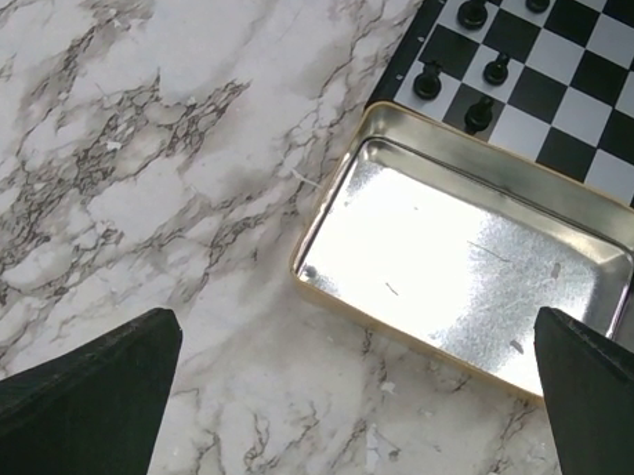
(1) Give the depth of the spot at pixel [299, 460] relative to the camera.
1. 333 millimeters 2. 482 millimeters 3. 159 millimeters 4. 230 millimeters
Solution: 1.
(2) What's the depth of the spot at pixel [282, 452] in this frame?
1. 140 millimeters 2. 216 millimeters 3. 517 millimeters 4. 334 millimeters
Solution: 4.
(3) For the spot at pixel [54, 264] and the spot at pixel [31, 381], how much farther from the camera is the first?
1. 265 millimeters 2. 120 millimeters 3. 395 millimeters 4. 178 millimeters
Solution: 1.
